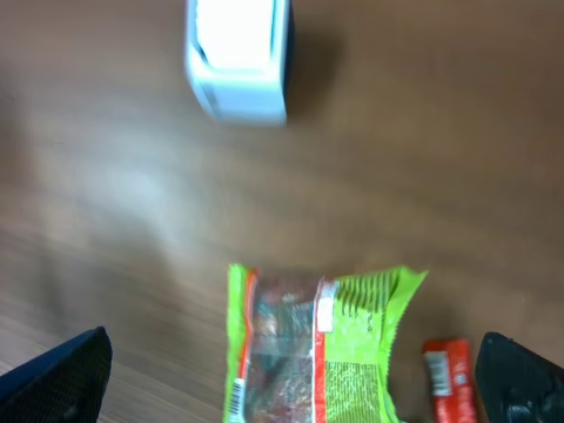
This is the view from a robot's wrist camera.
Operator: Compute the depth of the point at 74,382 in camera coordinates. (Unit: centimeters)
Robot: 8.1 cm
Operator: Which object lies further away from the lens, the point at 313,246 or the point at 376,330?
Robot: The point at 313,246
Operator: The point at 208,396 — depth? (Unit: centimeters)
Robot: 34.4 cm
